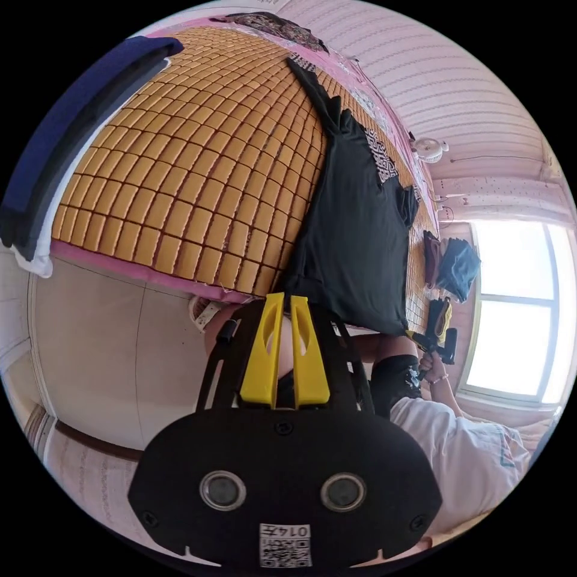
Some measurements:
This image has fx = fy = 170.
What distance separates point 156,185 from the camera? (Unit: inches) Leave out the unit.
4.9
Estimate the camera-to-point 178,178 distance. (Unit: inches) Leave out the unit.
5.3
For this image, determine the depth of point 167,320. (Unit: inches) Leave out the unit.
20.8
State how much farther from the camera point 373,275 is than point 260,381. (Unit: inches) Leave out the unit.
11.4
